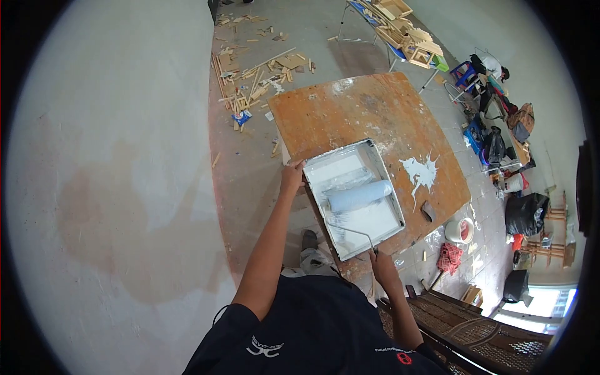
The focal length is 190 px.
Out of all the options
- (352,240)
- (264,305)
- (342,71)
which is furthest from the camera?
(342,71)

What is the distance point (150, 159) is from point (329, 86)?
86.2 centimetres

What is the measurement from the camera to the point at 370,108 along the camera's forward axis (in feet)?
2.48

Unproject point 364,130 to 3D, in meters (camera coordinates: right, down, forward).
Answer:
(0.270, -0.239, 0.732)

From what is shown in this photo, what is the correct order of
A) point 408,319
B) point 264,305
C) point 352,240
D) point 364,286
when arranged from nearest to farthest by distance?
point 264,305
point 408,319
point 352,240
point 364,286

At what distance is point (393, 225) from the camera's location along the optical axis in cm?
61.7

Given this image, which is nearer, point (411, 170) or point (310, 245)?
point (411, 170)

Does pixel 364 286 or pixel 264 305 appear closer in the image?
pixel 264 305

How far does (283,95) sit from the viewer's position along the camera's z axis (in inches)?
29.56

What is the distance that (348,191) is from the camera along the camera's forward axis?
62.3cm

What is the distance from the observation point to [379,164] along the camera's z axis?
64.4 cm

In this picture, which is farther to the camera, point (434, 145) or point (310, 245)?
point (310, 245)

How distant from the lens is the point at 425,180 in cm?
69.8

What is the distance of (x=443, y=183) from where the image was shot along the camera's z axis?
699 millimetres

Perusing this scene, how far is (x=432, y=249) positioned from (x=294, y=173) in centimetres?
165.4

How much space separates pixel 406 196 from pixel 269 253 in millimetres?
589

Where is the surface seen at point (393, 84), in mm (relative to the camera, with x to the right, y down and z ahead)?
(487, -537, 798)

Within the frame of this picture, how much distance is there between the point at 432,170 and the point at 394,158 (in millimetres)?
215

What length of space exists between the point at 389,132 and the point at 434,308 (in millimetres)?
1268

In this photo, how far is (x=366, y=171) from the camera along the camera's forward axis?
67.2cm

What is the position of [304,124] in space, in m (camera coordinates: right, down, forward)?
(0.023, -0.250, 0.723)

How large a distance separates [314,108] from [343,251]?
0.57 m

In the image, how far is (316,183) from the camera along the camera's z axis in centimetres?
66.0
